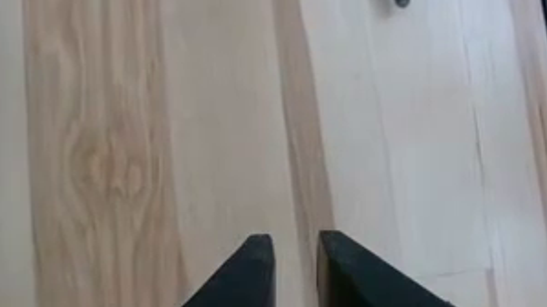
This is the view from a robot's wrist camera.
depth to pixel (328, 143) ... 228 mm
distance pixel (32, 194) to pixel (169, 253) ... 48 mm
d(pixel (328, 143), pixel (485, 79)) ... 87 mm
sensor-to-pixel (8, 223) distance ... 176 mm
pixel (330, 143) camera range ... 228 mm
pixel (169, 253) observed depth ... 195 mm
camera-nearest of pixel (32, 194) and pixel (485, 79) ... pixel (32, 194)
